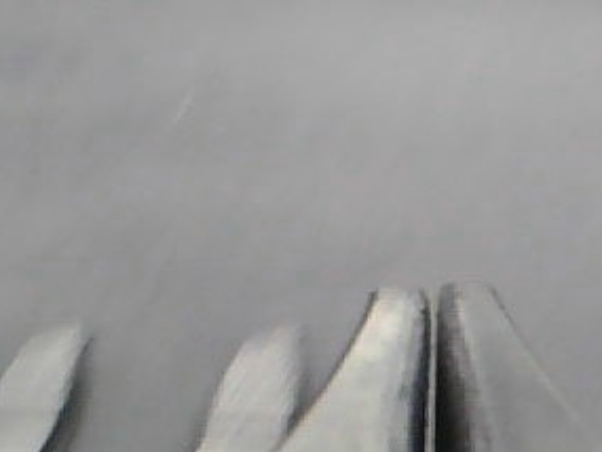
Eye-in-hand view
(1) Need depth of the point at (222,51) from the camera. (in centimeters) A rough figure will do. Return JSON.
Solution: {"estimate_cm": 69}
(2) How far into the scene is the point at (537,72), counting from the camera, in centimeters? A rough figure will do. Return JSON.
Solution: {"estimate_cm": 62}
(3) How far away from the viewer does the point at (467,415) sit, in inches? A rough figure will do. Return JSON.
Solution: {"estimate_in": 4}
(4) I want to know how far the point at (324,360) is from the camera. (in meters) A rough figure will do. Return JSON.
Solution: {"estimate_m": 0.47}
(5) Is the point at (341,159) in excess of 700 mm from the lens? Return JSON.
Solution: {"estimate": false}
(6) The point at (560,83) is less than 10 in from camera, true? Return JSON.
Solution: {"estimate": false}
